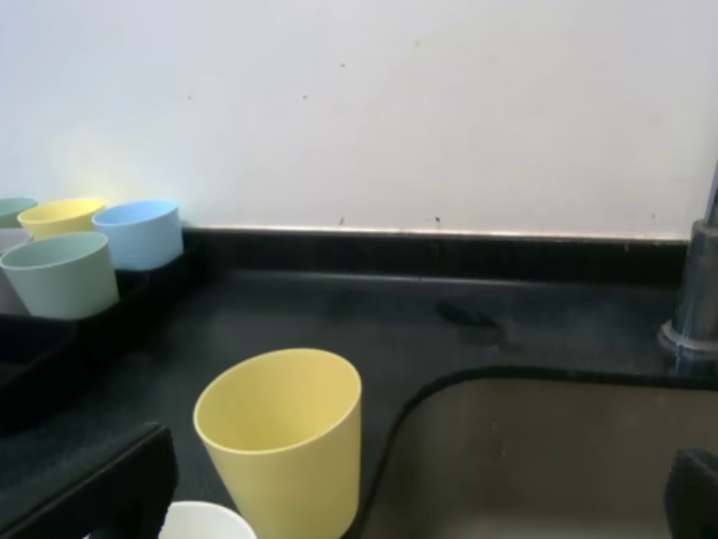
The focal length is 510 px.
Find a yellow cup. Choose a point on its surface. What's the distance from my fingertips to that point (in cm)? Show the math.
Where the fingertips would meet: pixel (422, 465), depth ≈ 9.7 cm
Yellow cup: pixel (278, 406), depth ≈ 27.6 cm
Forward = object depth − fingertip depth = 27.6 − 9.7 = 17.9 cm
Right of the fingertips ≈ -7.7 cm
Down from the fingertips ≈ 3.2 cm
Distance = √(forward² + right² + down²) = √(17.9² + (-7.7)² + 3.2²) = 19.7 cm
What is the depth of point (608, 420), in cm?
34.3
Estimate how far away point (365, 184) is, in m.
0.503
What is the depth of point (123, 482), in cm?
8.2
